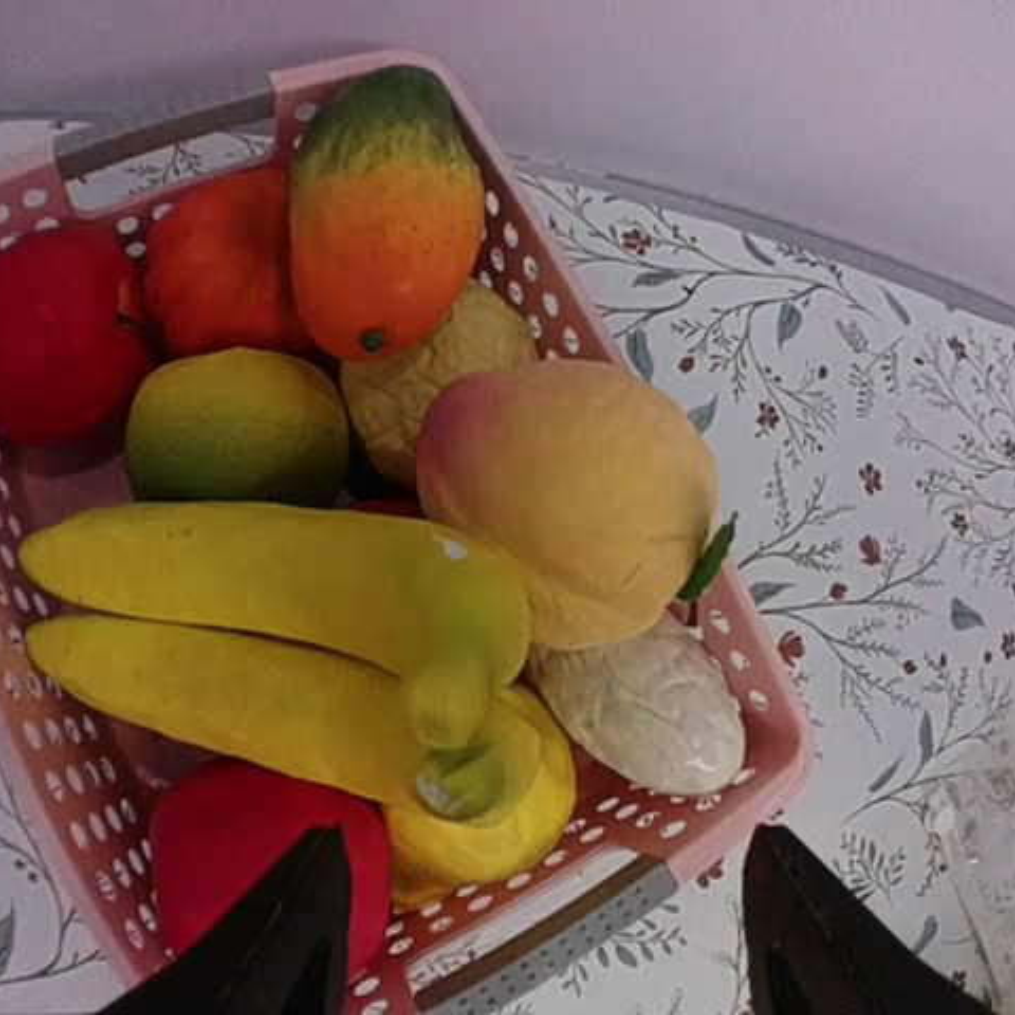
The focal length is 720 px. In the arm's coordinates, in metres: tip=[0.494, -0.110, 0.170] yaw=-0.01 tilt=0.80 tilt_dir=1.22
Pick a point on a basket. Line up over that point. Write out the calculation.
Basket: at (83, 770)
Where the gripper would land: (398, 768)
Error right in the picture ≈ -0.103 m
Error up in the picture ≈ -0.004 m
Picture right, in the arm's axes = (cos(yaw), sin(yaw)) = (cos(-0.01), sin(-0.01)) = (1.000, -0.010)
Picture up, in the arm's axes = (-sin(yaw), cos(yaw)) = (0.010, 1.000)
Move = error right × picture right + error up × picture up = -0.103 × (1.000, -0.010) + (-0.004) × (0.010, 1.000) = (-0.103, -0.003) m
Target = tip + move = (0.494, -0.110) + (-0.103, -0.003) = (0.391, -0.113) m
Length of the move = √((-0.103)² + (-0.003)²) = 0.103 m
Lined up before the move (within 0.02 m)? 0.103 ≥ 0.02, so no
